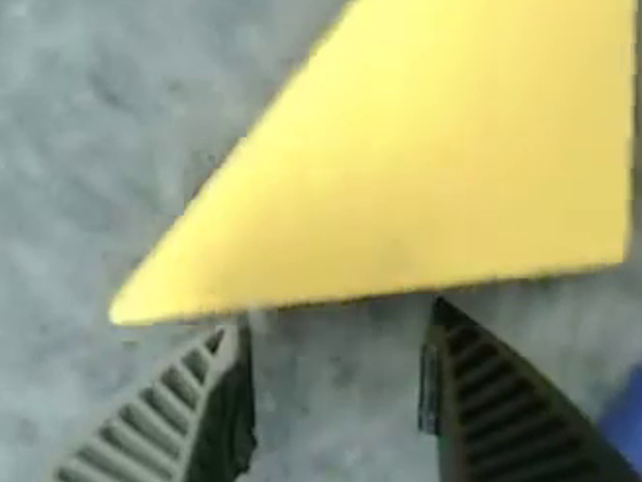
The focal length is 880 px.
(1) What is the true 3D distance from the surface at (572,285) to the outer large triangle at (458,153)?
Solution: 0.034 metres
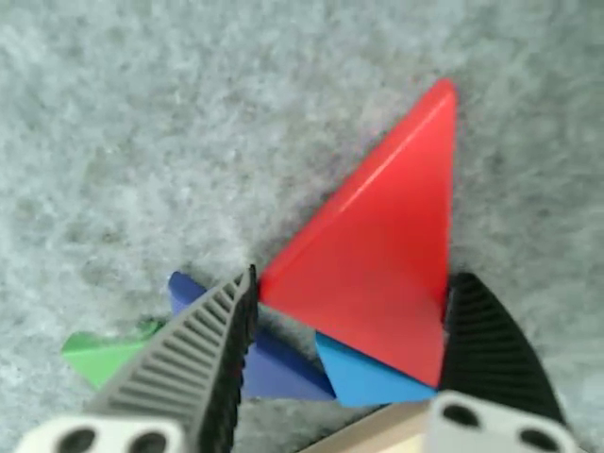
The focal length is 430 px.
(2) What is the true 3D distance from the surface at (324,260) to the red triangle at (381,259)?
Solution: 0.014 metres
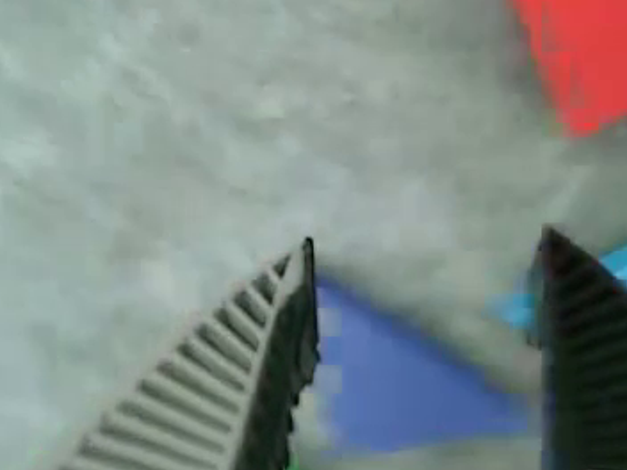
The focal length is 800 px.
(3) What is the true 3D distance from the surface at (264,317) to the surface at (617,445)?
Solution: 0.047 metres
